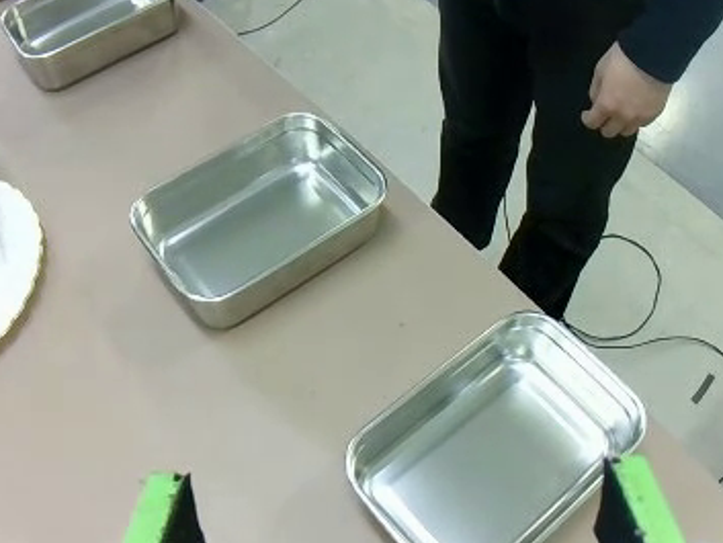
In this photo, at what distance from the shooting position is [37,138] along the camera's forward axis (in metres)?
0.688

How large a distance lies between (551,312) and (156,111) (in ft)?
3.051

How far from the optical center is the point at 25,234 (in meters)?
0.602

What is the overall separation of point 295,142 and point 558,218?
64.2 centimetres

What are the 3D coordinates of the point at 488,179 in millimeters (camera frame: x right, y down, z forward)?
(222, -162, 1280)

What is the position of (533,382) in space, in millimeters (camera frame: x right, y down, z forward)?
(127, 82, 533)

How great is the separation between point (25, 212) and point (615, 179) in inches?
32.85

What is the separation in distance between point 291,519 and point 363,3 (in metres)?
2.070

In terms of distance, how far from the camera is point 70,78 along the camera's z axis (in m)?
0.720

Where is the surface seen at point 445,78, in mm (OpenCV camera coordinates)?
(133, -304, 1140)

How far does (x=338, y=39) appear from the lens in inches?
85.34

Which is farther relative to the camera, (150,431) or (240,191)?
(240,191)

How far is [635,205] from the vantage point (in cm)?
179.4

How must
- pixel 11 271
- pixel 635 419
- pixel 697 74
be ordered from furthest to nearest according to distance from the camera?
pixel 697 74, pixel 11 271, pixel 635 419

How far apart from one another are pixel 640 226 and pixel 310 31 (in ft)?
3.740

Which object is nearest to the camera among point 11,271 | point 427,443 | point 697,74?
point 427,443

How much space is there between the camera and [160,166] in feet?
2.172

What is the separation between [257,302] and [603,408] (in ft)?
0.877

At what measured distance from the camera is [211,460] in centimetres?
50.3

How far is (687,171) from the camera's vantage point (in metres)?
1.866

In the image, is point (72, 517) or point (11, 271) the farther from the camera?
point (11, 271)

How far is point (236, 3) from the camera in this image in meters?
2.278

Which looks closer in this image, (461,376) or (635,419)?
(635,419)
